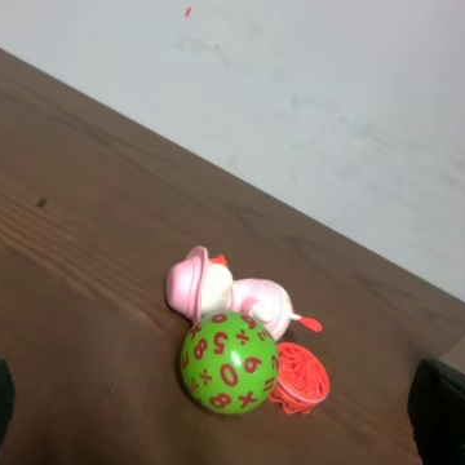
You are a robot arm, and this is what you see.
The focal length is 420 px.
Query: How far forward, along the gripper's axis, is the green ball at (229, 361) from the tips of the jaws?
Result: About 0.122 m, forward only.
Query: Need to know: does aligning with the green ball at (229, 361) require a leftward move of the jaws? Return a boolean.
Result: false
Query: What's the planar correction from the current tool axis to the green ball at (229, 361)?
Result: Move 0.016 m right and 0.108 m down.
